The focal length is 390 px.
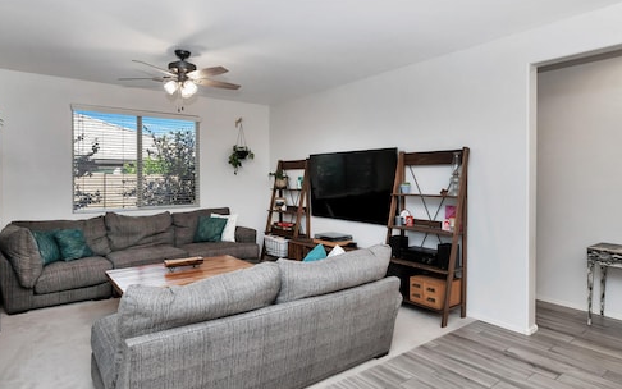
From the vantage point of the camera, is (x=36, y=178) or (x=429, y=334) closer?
(x=429, y=334)

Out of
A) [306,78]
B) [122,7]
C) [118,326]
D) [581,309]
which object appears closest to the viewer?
[118,326]

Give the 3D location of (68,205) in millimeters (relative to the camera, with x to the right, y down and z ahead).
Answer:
(-3109, 143, 4803)

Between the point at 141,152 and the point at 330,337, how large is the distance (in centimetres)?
420

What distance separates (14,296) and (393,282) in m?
3.56

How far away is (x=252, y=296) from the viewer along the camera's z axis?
2.05 m

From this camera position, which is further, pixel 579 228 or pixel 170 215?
pixel 170 215

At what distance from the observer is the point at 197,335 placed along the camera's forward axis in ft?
6.00

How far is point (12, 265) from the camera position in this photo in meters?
3.56

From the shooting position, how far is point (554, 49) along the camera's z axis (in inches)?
128

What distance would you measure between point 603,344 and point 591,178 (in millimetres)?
1647

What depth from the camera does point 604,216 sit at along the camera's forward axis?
3.89 metres

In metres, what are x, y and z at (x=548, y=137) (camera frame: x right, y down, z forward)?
(2.55, -0.61, 4.28)

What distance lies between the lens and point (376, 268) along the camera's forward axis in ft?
8.77

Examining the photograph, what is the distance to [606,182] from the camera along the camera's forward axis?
12.8ft

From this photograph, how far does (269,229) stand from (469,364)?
12.6 feet

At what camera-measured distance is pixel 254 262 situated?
5315mm

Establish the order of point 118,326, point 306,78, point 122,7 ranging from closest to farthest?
point 118,326 < point 122,7 < point 306,78

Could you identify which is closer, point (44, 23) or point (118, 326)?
point (118, 326)

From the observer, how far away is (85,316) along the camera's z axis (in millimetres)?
3572

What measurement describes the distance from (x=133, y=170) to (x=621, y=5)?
543cm

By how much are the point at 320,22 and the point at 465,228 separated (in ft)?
7.61

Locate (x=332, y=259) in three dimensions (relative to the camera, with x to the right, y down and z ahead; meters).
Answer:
(0.14, 0.43, 2.56)
